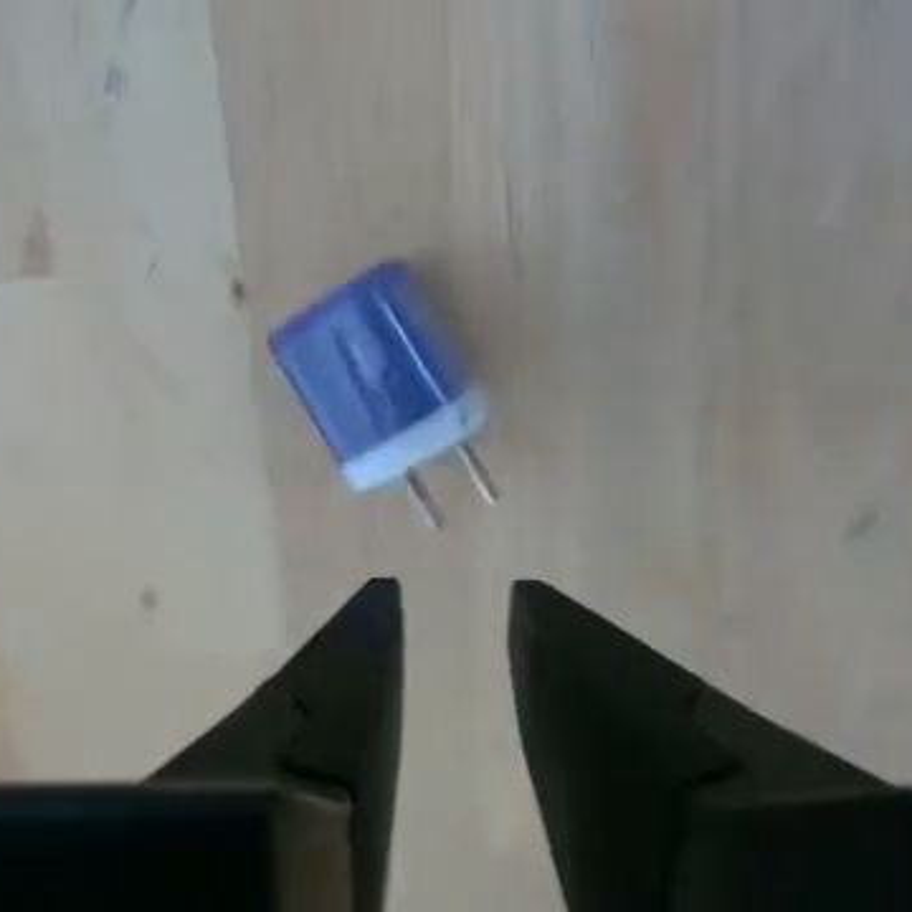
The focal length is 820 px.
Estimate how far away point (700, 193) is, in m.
0.145
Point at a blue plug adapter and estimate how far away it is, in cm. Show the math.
Location: (376, 381)
Opposite edges: (327, 446), (466, 362)
Size in pixels = sqrt((466 - 327)**2 + (446 - 362)**2) = 162 px
Actual size ~ 3.1 cm
Depth = focal length * actual size / size in pixels = 820 * 3.1 / 162 = 15.7 cm
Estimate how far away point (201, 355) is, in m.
0.185
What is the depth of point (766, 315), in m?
0.149
